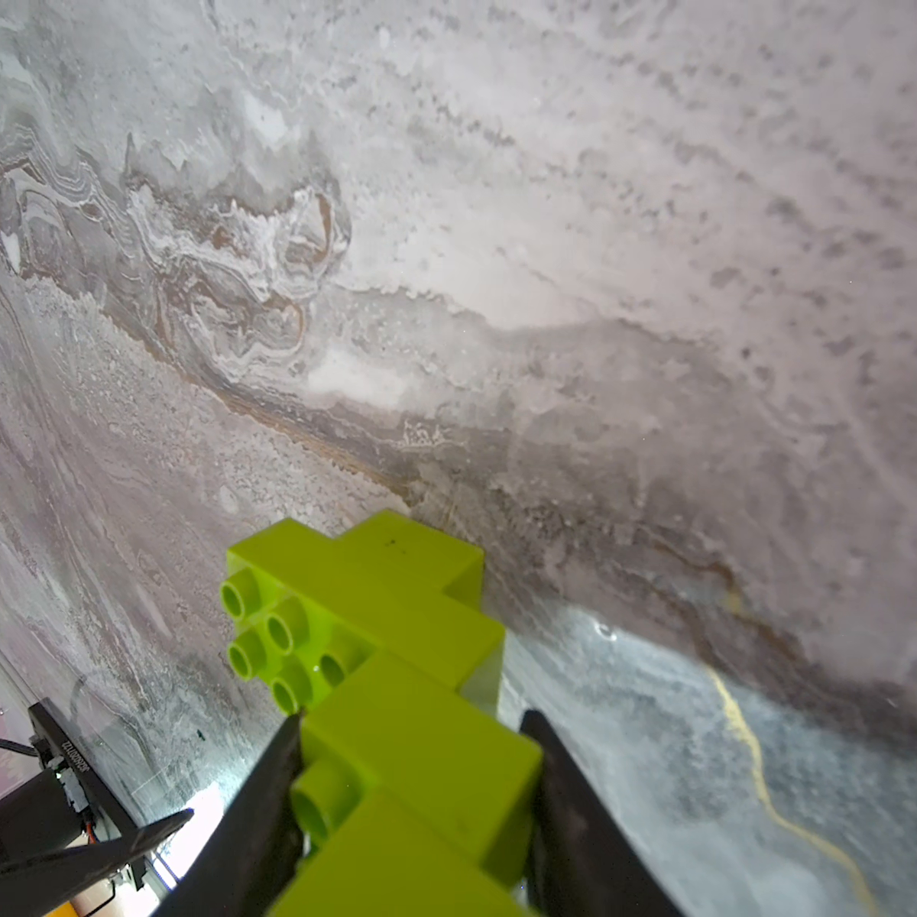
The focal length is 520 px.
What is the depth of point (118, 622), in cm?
30.3
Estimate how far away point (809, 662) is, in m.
0.087
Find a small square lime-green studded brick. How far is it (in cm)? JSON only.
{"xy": [393, 733], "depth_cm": 7.7}
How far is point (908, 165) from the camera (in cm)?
6.6
